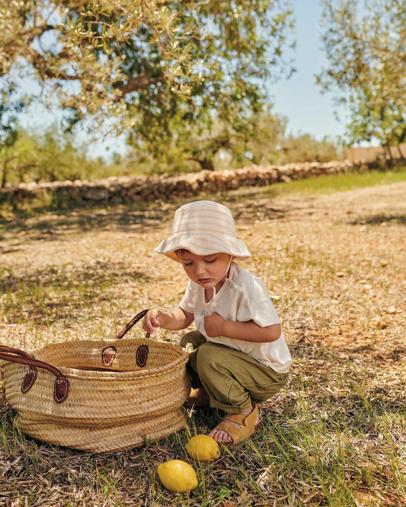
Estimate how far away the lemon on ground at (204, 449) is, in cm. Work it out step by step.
Edges: (185, 447), (218, 447)
Physical size ≈ 16.1 cm
Apparent size = 218 - 185 = 33 px
Focal length ≈ 420 px
Depth = focal length * physical size / apparent size = 420 * 16.1 / 33 = 204.9 cm
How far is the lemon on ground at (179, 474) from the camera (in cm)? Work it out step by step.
Edges: (158, 475), (196, 475)
Physical size ≈ 16.3 cm
Apparent size = 196 - 158 = 38 px
Depth = focal length * physical size / apparent size = 420 * 16.3 / 38 = 180.2 cm
